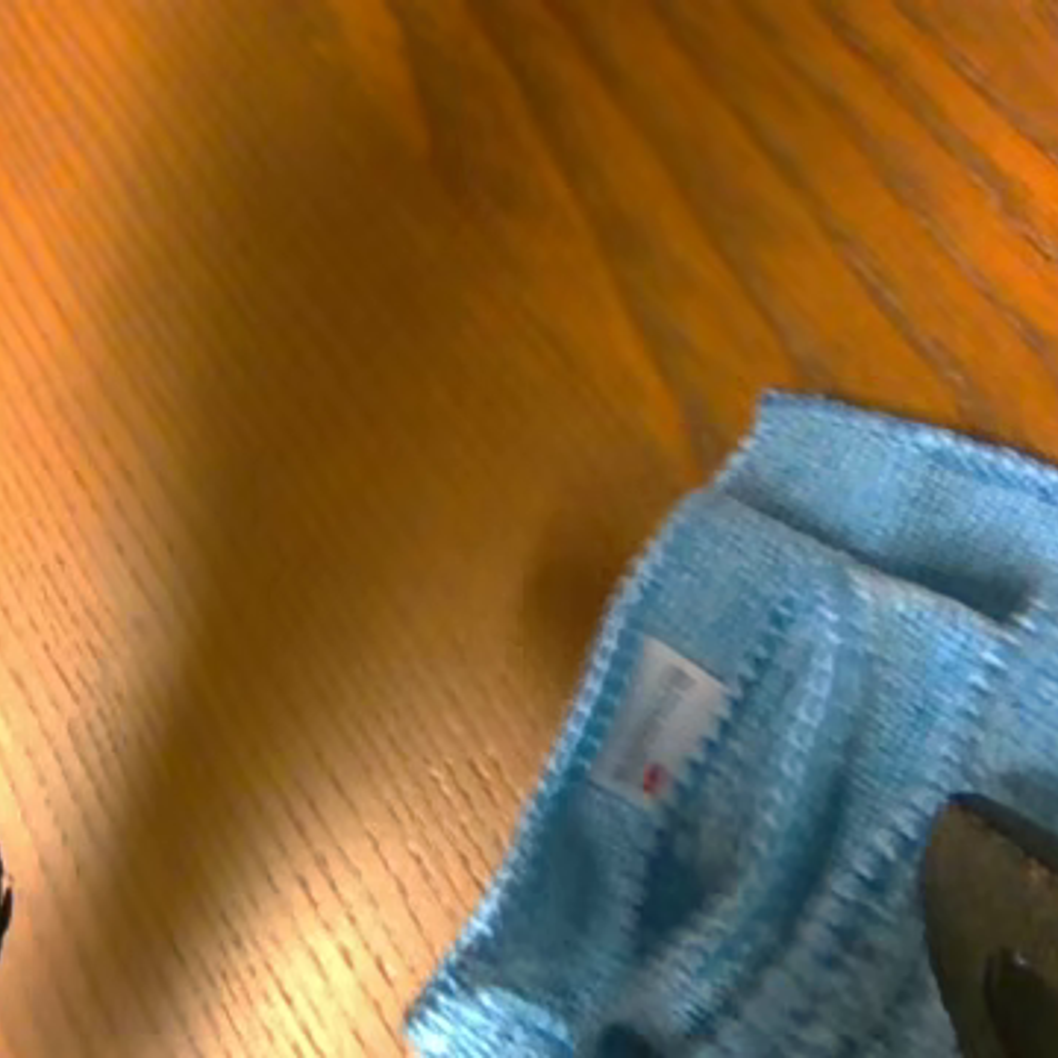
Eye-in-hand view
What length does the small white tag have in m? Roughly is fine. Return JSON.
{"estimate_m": 0.02}
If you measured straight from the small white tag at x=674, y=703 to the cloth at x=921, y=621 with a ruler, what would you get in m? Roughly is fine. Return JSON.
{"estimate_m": 0.04}
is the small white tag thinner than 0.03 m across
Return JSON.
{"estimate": true}
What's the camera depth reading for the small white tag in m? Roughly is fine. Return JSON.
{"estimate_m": 0.14}
